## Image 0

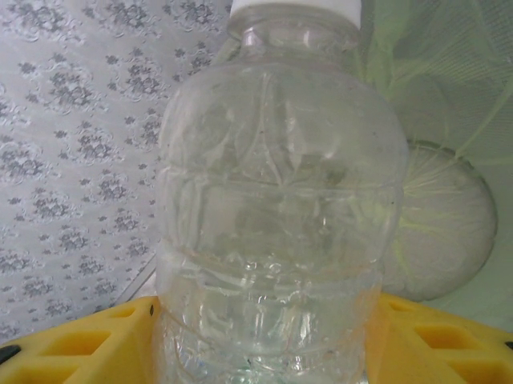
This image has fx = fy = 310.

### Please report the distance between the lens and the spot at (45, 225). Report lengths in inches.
18.4

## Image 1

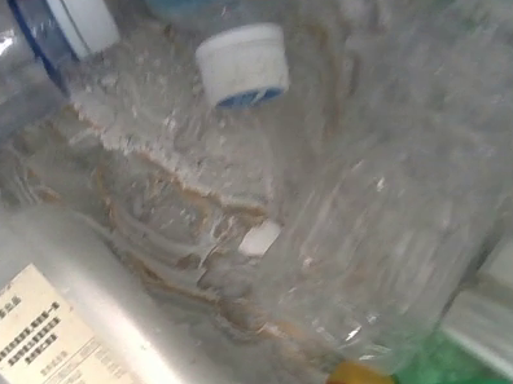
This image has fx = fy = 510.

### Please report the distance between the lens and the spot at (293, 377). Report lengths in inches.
8.5

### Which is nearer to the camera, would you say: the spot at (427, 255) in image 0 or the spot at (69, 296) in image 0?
spot at (427, 255) in image 0

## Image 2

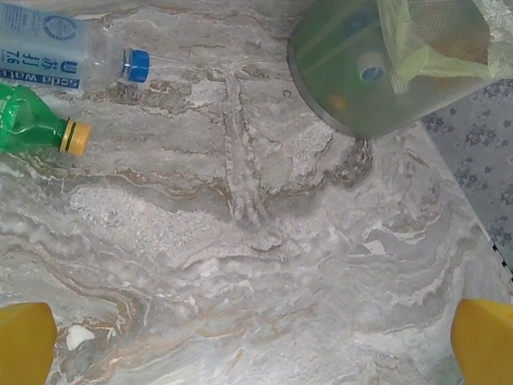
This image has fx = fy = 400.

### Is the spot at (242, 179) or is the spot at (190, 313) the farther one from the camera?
spot at (242, 179)

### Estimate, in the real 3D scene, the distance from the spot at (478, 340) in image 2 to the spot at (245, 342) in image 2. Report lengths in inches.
13.5

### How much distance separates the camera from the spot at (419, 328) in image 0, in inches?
2.8

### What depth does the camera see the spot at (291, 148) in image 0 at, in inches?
3.5

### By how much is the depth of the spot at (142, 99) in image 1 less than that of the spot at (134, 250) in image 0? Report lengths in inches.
16.0

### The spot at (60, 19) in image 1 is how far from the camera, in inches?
6.7

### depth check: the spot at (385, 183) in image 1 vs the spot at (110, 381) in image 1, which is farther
spot at (385, 183) in image 1

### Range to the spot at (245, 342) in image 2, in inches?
15.8

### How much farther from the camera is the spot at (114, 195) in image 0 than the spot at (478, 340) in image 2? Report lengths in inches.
16.5

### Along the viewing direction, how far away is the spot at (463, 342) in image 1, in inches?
7.8

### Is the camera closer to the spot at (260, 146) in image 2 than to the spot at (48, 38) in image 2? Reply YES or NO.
NO

